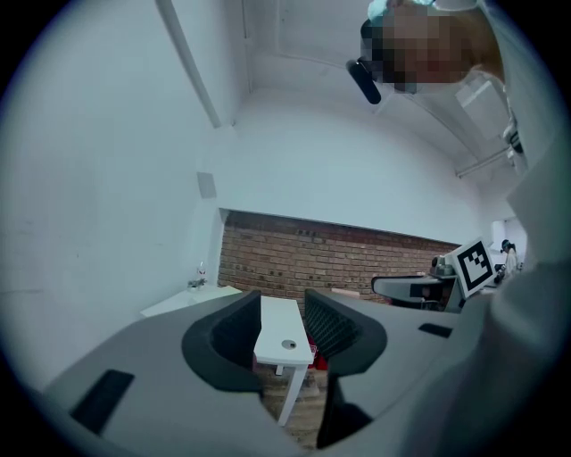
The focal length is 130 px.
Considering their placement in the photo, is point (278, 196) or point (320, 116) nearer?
point (278, 196)

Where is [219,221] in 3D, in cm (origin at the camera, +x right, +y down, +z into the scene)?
(-60.8, -4.6, 117.1)

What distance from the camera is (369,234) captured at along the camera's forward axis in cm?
131.3

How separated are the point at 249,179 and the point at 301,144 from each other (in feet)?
2.047

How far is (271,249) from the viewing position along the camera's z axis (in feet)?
4.065

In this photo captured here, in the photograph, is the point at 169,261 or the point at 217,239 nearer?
the point at 169,261

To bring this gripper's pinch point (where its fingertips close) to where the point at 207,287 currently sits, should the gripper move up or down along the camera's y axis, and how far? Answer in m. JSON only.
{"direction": "down", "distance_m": 0.414}

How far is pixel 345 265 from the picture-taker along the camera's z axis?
1.256 metres

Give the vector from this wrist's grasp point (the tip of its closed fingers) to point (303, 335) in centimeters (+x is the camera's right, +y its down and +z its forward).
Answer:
(8.2, 48.6, 44.9)

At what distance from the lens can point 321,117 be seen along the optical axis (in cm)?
126.2

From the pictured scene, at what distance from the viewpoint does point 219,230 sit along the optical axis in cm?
116.8

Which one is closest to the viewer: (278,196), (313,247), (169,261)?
(169,261)

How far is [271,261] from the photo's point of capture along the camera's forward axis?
4.014ft

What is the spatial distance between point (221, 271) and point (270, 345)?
92.0 centimetres

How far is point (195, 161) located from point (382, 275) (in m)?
2.097

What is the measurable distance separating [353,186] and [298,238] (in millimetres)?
732

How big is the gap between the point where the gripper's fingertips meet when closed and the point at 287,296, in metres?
1.239

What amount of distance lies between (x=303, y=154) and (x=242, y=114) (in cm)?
88.3

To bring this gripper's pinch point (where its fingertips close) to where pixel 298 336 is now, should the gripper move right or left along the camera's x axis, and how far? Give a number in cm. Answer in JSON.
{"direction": "right", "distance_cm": 5.4}

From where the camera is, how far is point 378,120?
1.333m

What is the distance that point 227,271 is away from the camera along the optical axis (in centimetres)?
118.8

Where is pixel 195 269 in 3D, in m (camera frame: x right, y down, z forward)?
(-0.740, 0.350, 0.962)

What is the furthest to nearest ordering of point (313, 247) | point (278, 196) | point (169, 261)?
point (313, 247) → point (278, 196) → point (169, 261)

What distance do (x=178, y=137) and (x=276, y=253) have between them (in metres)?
1.186

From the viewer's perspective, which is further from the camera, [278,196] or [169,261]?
[278,196]

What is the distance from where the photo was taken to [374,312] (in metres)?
0.063

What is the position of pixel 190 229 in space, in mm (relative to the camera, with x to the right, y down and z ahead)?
(-756, 24, 939)
